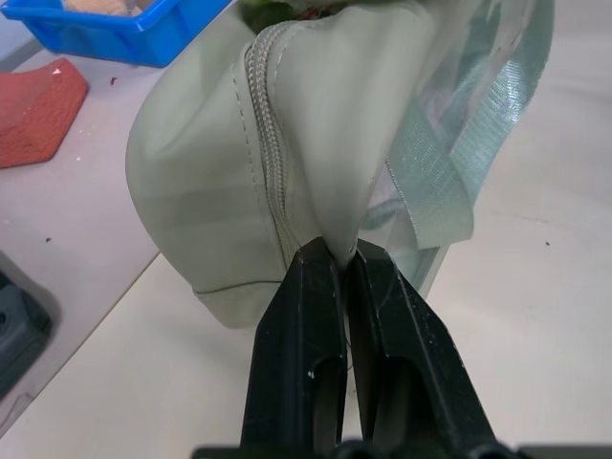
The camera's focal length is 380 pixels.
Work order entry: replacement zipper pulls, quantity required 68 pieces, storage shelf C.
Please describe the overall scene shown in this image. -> A black two-fingered gripper is positioned at a soft, pale green zippered pouch above a light-coloured surface. A blue plastic container, a red object and part of a dark object appear towards the left side.
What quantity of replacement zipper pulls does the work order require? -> The work order requires 68 pieces.
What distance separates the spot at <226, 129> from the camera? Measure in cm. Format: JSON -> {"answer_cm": 10.2}
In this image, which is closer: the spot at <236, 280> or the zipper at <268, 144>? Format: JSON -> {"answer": "zipper at <268, 144>"}
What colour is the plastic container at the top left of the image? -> The plastic container is blue.
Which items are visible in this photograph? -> A fabric pouch, black gripper fingers, a plastic container, a red object and a dark object.
